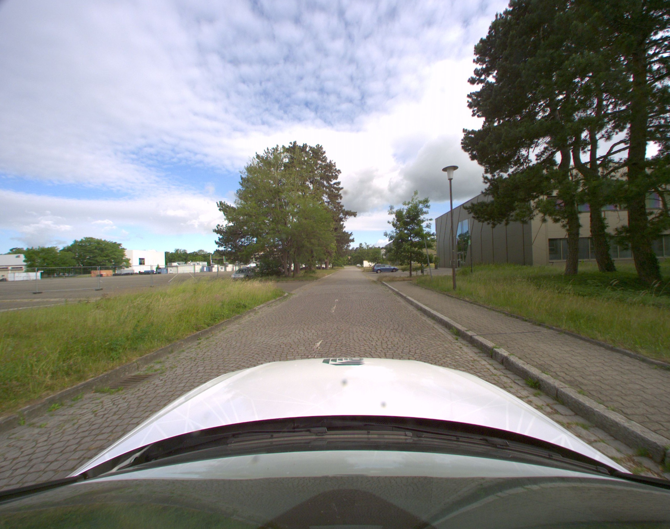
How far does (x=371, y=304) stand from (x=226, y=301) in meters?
5.21

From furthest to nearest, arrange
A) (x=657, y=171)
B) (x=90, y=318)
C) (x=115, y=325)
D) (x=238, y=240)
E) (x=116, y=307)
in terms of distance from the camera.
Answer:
1. (x=238, y=240)
2. (x=657, y=171)
3. (x=116, y=307)
4. (x=90, y=318)
5. (x=115, y=325)

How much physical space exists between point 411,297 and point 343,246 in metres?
48.7

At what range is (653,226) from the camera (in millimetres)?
8022

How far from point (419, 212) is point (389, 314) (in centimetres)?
1607

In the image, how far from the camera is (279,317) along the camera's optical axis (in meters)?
7.71

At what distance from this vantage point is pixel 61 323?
587 cm

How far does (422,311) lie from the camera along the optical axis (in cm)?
853

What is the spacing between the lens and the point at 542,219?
383 inches

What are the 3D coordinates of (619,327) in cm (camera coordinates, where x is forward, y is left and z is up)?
(447, -499, -114)

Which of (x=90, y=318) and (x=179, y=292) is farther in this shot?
(x=179, y=292)

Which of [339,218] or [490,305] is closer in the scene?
[490,305]

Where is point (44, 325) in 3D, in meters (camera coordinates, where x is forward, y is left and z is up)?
(5.78, 6.82, -1.42)

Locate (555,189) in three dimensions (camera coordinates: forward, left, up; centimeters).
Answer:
(963, -828, 278)

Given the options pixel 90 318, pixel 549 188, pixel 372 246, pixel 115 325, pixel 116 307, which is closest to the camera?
pixel 115 325

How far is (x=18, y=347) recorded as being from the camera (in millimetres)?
4496

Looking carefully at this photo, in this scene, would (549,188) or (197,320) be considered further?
(549,188)

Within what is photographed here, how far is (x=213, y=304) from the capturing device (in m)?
7.53

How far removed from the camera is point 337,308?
29.0 feet

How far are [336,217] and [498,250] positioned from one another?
70.4 feet

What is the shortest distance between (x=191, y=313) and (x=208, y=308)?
24.3 inches

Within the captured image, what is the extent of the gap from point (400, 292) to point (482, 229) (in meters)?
26.4

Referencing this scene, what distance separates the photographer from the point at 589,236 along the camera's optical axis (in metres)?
14.9
